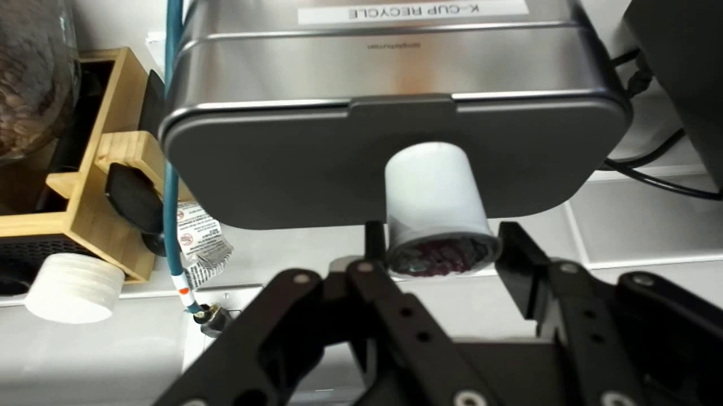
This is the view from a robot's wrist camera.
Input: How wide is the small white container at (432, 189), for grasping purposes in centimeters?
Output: 3.8
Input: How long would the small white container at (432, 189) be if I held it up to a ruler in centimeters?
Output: 5.6
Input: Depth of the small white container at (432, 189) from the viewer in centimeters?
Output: 16.0
